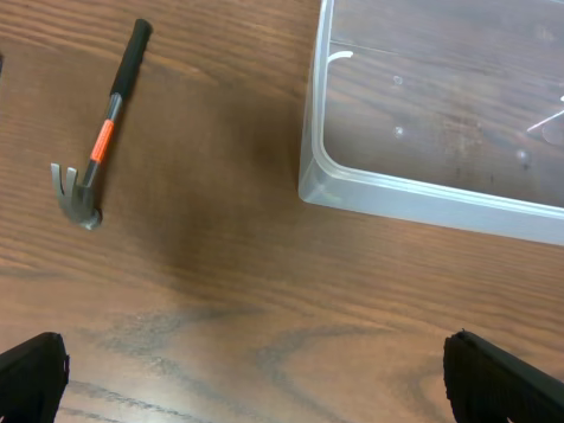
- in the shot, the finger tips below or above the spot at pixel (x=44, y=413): Above.
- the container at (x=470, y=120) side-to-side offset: Right: 20 centimetres.
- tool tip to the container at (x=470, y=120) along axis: 29 centimetres.
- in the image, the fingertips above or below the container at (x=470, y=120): Below.
